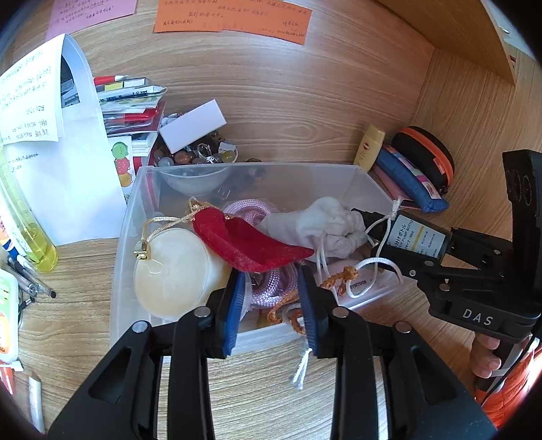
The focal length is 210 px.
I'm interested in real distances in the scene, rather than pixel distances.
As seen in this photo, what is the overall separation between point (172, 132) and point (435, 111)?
1.645 ft

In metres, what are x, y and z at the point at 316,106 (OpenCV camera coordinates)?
(0.077, -0.190, 0.312)

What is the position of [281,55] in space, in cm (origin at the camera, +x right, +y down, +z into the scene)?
(1.5, -23.3, 23.3)

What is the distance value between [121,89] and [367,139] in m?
0.396

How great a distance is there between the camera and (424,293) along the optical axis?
0.692 ft

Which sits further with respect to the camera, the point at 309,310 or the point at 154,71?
the point at 154,71

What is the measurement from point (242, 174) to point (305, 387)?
0.207m

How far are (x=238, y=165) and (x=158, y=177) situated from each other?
0.261ft

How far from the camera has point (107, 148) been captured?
130 mm

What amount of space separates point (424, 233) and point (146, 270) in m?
0.187

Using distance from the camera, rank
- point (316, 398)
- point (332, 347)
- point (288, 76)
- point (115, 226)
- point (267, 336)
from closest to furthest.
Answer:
point (332, 347) < point (267, 336) < point (316, 398) < point (115, 226) < point (288, 76)

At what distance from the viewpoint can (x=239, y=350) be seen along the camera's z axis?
0.146 m

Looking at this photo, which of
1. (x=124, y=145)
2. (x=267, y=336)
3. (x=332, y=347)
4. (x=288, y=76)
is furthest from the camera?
(x=288, y=76)

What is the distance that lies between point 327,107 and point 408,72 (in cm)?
22.4

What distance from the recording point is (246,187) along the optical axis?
22.5 cm

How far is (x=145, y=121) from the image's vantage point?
14.9 centimetres

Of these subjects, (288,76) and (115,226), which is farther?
(288,76)

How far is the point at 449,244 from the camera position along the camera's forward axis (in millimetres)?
123

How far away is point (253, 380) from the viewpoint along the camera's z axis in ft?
0.428

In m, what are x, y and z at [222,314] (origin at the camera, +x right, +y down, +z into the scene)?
(-0.019, 0.038, 0.077)

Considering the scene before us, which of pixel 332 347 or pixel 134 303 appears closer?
pixel 332 347

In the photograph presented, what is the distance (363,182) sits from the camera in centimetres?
24.4

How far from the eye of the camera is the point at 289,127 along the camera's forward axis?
12.84 inches
